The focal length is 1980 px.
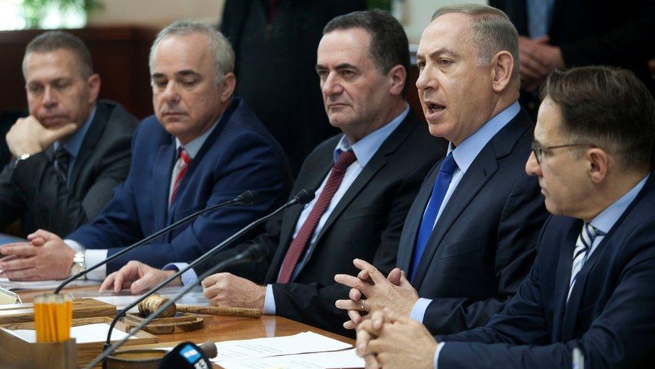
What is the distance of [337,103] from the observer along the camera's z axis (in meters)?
6.75

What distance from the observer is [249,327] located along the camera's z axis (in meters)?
5.26

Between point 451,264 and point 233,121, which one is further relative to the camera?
point 233,121

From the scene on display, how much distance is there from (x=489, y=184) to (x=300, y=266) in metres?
1.36

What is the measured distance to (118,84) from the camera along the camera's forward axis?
592 inches

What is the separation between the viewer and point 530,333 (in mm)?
4479

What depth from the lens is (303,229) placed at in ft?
21.6

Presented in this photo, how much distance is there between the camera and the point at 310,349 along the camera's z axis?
4692 millimetres

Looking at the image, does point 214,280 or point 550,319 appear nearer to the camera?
point 550,319

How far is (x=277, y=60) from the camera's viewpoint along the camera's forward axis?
9.28 meters

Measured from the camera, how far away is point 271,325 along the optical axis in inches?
210

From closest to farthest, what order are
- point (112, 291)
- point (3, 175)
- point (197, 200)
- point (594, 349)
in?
point (594, 349)
point (112, 291)
point (197, 200)
point (3, 175)

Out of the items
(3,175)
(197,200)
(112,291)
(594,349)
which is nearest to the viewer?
(594,349)

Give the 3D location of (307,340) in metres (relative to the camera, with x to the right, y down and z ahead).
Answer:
(-0.05, 0.38, 4.88)

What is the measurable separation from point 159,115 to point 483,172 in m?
2.69

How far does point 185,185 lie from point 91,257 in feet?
2.18

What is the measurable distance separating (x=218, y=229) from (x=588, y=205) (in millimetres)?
3095

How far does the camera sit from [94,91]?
9284mm

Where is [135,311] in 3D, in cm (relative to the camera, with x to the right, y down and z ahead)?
(-54, 35, 553)

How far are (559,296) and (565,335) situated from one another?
105 mm

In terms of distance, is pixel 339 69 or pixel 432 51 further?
pixel 339 69

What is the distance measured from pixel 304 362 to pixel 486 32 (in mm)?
1476

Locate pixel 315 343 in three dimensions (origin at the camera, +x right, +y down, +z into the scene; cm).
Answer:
(-3, 39, 481)
